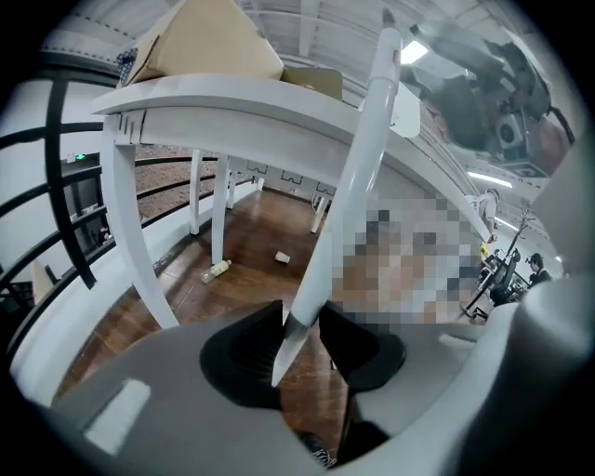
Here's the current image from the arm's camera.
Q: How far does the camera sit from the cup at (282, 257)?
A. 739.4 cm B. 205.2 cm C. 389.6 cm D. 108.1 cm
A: D. 108.1 cm
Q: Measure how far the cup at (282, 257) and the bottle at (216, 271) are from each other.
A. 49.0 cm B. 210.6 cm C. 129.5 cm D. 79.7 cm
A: A. 49.0 cm
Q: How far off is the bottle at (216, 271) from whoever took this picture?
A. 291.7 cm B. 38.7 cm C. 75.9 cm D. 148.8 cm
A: C. 75.9 cm
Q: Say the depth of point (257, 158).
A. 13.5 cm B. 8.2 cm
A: A. 13.5 cm
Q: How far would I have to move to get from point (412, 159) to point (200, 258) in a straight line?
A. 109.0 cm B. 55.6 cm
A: A. 109.0 cm
